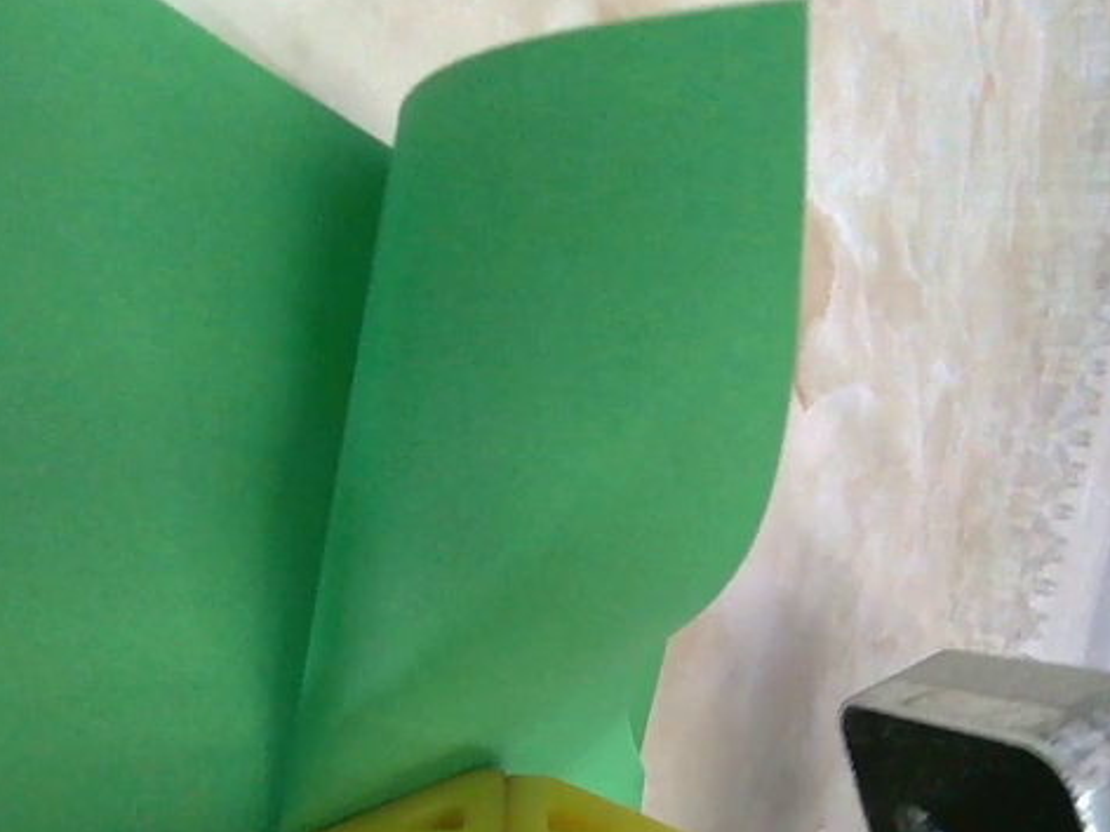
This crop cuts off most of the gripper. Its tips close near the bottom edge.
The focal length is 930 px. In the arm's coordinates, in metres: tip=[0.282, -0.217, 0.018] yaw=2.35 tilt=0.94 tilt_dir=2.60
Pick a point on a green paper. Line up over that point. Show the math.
Green paper: pixel (59, 689)
Going straight down, the gripper lands at: (462, 802)
Gap right in the picture: about -0.040 m
Gap up in the picture: about 0.029 m
Picture right, in the arm's axes = (cos(yaw), sin(yaw)) = (cos(2.35), sin(2.35)) = (-0.703, 0.711)
Picture up, in the arm's axes = (-sin(yaw), cos(yaw)) = (-0.711, -0.703)
Move = gap right * picture right + gap up * picture up = -0.040 * (-0.703, 0.711) + 0.029 * (-0.711, -0.703) = (0.008, -0.049) m
New position = tip + move = (0.282, -0.217) + (0.008, -0.049) = (0.290, -0.266) m
Length of the move = sqrt(0.008^2 + (-0.049)^2) = 0.050 m
Already lined up (within 0.02 m)? 0.050 >= 0.02, so no
